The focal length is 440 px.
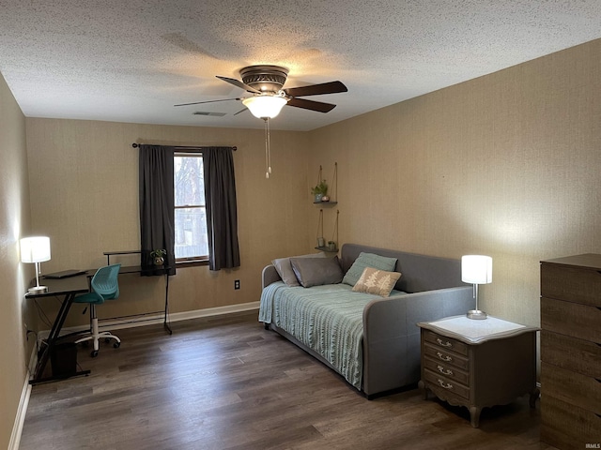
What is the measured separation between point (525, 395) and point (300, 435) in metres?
1.74

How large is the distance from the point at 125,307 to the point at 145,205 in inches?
50.3

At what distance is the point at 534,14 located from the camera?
7.83 ft

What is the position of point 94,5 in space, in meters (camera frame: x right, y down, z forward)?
(-1.00, -1.07, 2.13)

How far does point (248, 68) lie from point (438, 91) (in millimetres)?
1903

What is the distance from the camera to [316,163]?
6.29 m

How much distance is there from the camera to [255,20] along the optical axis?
7.75 feet

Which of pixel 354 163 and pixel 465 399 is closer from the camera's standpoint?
pixel 465 399

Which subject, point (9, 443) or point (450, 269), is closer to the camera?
point (9, 443)

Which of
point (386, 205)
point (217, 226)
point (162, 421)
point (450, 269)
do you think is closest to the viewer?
point (162, 421)

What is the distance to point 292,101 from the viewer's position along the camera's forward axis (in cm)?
342

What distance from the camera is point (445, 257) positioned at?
413cm

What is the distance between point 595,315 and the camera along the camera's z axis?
243cm

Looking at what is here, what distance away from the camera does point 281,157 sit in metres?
6.31

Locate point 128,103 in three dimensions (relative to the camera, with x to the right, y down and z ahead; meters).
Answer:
(-1.70, -1.20, 4.33)

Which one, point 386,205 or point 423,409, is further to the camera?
point 386,205

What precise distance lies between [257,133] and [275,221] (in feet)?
4.17

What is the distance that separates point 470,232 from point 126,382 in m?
3.28

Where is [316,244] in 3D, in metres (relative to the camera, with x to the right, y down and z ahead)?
(0.24, 0.28, 6.40)

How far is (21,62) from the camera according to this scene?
2.97 m

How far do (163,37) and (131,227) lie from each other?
3336mm

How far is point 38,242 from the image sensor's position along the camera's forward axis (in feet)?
12.4

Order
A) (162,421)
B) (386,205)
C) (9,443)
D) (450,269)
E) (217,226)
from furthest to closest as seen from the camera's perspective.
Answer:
(217,226), (386,205), (450,269), (162,421), (9,443)
